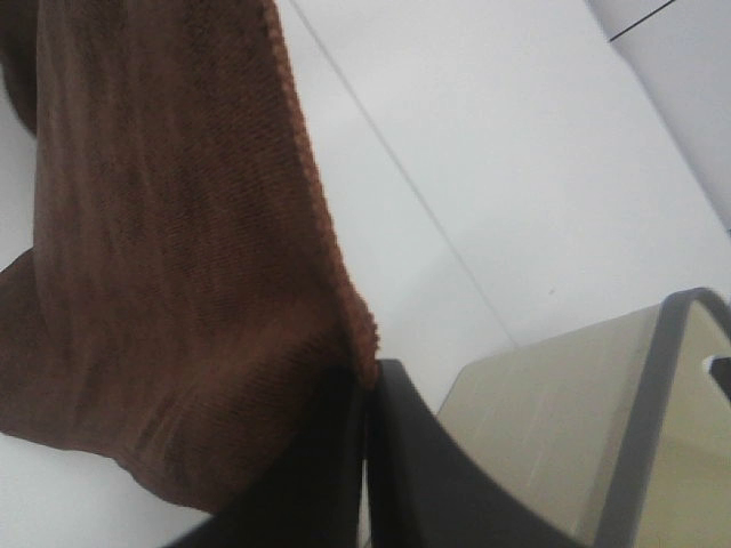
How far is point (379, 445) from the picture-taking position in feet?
0.31

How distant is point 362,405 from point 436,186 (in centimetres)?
45.8

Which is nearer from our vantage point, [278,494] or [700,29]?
[278,494]

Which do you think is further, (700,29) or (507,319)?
(700,29)

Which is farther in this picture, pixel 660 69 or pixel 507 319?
pixel 660 69

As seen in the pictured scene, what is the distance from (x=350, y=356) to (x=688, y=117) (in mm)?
897

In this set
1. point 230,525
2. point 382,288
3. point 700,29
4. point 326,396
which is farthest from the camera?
point 700,29

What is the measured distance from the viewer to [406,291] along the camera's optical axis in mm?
480

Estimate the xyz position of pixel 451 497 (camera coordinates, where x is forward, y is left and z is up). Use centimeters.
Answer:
(7.1, -1.1, -3.0)

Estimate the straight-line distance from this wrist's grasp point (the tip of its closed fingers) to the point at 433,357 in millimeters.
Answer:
358

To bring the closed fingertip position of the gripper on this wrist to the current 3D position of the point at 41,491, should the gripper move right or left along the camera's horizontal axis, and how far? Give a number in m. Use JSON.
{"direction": "left", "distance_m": 0.180}

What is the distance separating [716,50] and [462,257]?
0.53m

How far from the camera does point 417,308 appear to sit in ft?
1.57

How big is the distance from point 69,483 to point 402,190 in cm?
33.7

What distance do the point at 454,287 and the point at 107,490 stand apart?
308mm

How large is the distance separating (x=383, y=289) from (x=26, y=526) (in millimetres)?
278

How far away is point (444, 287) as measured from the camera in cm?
50.5

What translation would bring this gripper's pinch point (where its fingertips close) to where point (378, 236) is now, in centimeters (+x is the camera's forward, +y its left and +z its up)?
(36.5, -1.1, 4.6)

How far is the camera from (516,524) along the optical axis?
65 millimetres

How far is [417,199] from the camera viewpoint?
527 mm

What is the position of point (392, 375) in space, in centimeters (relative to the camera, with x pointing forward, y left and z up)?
(10.9, -0.5, -2.3)

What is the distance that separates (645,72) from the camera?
2.747 ft

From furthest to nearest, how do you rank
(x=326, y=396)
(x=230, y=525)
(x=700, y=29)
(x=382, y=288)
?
(x=700, y=29), (x=382, y=288), (x=326, y=396), (x=230, y=525)

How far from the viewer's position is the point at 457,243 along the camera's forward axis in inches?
20.79

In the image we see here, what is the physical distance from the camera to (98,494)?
0.33 meters

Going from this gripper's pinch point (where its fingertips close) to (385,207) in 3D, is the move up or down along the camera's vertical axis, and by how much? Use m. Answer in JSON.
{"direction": "up", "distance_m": 0.073}

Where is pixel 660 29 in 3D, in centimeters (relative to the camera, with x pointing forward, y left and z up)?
(79.7, -40.7, 31.1)
